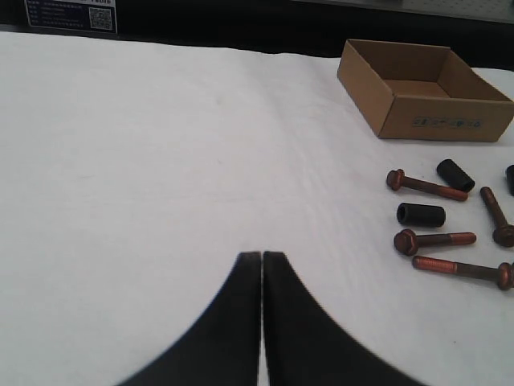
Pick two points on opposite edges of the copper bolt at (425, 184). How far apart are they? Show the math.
Real span ≈ 6.4 cm
Edge pixels: (386, 178), (455, 189)
Apparent span = √((455 − 386)² + (189 − 178)²) = 70 px
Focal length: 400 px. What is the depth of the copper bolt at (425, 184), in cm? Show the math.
Distance from the camera = focal length × real span / apparent span = 400 × 6.4 / 70 = 36.6 cm
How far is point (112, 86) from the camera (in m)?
0.44
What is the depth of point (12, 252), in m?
0.28
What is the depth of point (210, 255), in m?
0.30
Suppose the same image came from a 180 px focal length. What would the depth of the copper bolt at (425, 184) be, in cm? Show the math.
Distance from the camera = focal length × real span / apparent span = 180 × 6.4 / 70 = 16.5 cm
